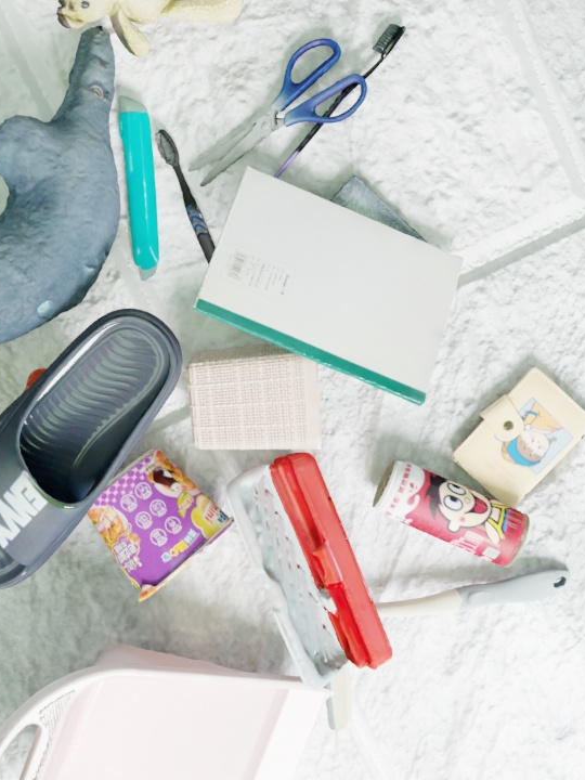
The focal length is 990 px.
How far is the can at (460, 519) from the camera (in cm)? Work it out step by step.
Opposite edges: (381, 481), (522, 543)
Real size parallel to the image plane ≈ 14.0 cm
Size in pixels = √((522 − 381)² + (543 − 481)²) = 154 px
Distance = focal length × real size / size in pixels = 990 × 14.0 / 154 = 90.0 cm
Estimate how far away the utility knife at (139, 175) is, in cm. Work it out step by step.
Opposite edges: (132, 98), (146, 279)
Real size parallel to the image plane ≈ 16.0 cm
Size in pixels = √((146 − 132)² + (279 − 98)²) = 182 px
Distance = focal length × real size / size in pixels = 990 × 16.0 / 182 = 87.0 cm
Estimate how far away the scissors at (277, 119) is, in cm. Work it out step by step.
Opposite edges: (201, 185), (341, 46)
Real size parallel to the image plane ≈ 17.1 cm
Size in pixels = √((341 − 201)² + (185 − 46)²) = 197 px
Distance = focal length × real size / size in pixels = 990 × 17.1 / 197 = 85.9 cm
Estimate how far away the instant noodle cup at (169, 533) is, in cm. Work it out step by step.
Opposite edges: (139, 600), (231, 518)
Real size parallel to the image plane ≈ 10.9 cm
Size in pixels = √((231 − 139)² + (600 − 518)²) = 123 px
Distance = focal length × real size / size in pixels = 990 × 10.9 / 123 = 87.7 cm
